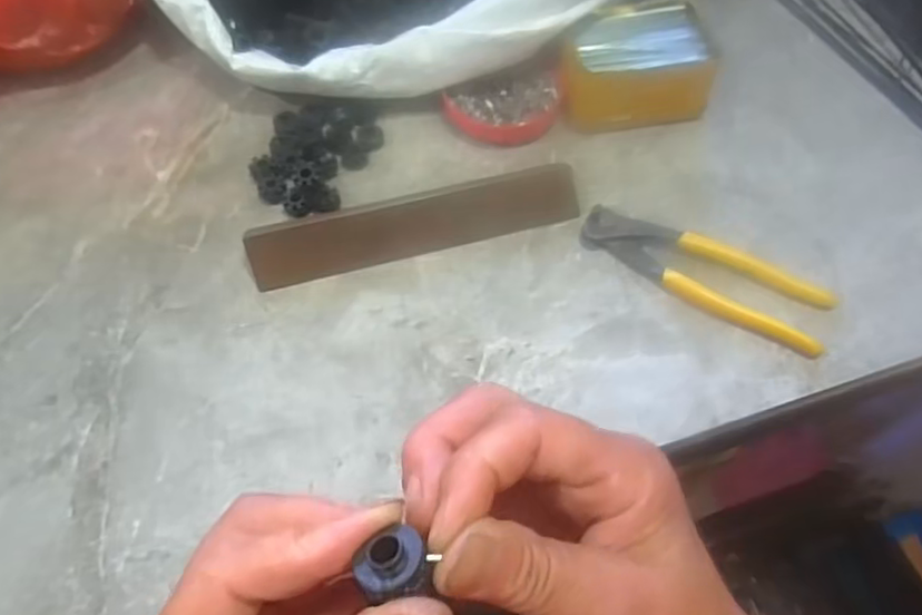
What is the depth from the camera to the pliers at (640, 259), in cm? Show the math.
Opposite edges: (579, 236), (821, 344)
Physical size across the line of sight: about 17.4 cm
Size in the image = sqrt((821 - 579)^2 + (344 - 236)^2) = 265 px
Focal length: about 710 px
Distance from the camera = focal length * physical size / size in the image = 710 * 17.4 / 265 = 46.6 cm
